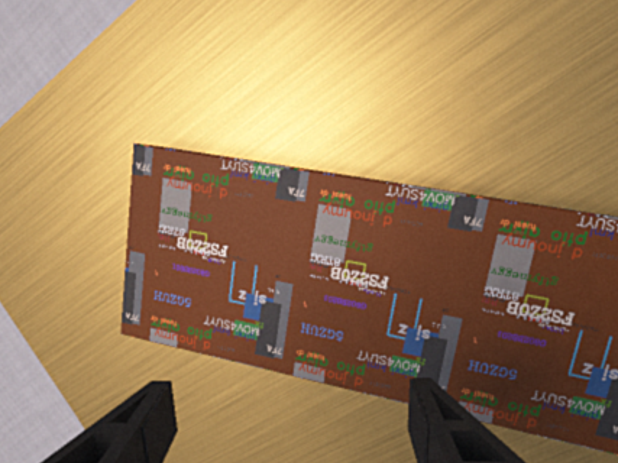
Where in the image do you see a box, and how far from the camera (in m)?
[403, 288], 0.169 m

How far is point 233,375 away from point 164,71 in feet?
0.517

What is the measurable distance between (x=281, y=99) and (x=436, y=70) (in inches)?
2.74

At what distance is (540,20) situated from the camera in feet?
0.544

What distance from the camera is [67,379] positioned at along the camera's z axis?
9.48 inches

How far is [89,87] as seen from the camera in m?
0.213

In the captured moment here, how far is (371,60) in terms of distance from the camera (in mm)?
182

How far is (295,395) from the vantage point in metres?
0.211

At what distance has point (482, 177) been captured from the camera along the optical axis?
0.585 feet

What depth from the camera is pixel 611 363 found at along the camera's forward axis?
6.13 inches

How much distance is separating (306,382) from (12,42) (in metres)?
0.233

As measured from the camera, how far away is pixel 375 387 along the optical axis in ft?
0.581

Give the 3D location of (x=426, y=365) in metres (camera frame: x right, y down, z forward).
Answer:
(0.049, 0.056, 0.171)

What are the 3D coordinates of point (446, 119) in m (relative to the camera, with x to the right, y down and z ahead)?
(0.060, -0.049, 0.178)

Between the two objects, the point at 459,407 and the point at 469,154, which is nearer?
the point at 459,407

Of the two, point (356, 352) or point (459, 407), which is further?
point (356, 352)

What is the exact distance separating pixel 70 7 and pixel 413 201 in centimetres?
19.5
